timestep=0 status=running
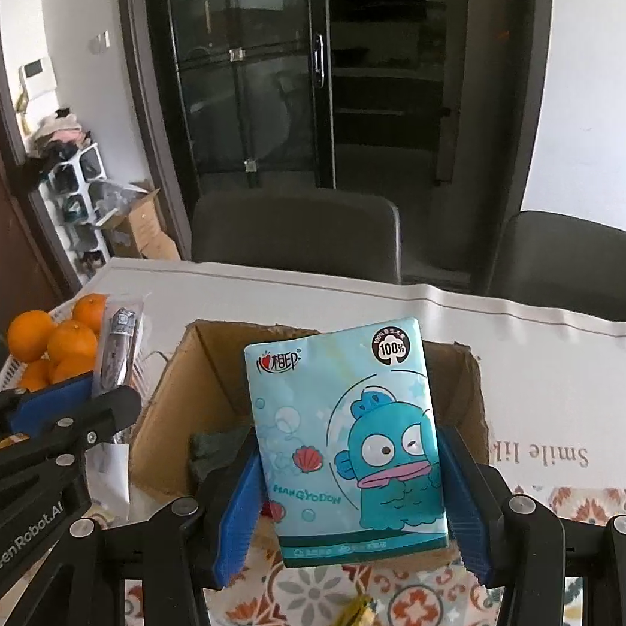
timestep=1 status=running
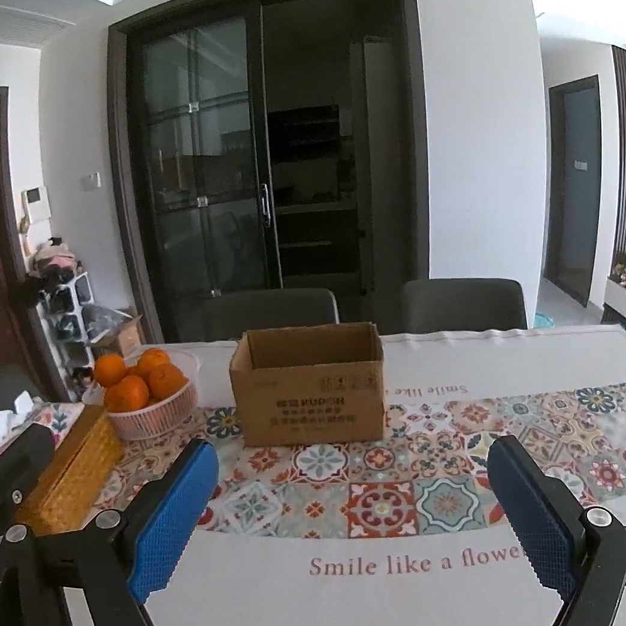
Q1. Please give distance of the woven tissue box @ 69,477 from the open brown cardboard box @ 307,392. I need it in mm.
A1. 408

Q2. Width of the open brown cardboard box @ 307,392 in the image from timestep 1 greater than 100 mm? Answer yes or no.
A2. yes

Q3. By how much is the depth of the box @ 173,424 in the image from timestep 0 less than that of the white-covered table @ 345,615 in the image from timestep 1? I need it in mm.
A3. 62

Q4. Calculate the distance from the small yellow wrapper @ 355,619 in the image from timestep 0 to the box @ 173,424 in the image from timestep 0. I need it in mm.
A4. 221

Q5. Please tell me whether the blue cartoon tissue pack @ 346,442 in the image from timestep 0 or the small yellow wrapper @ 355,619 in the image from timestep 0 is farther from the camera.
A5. small yellow wrapper

